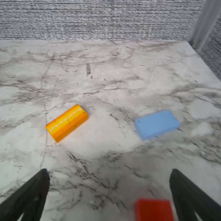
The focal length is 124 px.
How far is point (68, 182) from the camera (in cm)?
14.8
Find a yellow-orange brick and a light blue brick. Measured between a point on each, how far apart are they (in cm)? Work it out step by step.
Yellow-orange brick: at (66, 122), depth ≈ 18.2 cm
Light blue brick: at (156, 124), depth ≈ 18.2 cm
Gap in the image plane ≈ 13.2 cm
Depth gap = 18.2 - 18.2 = 0.0 cm
Straight-line distance = √(gap in the image plane² + depth gap²) = √(13.2² + 0.0²) = 13.2 cm
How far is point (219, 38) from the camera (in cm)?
34.7
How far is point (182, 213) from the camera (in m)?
0.080
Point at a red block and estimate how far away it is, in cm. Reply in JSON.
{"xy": [153, 209], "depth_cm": 11.0}
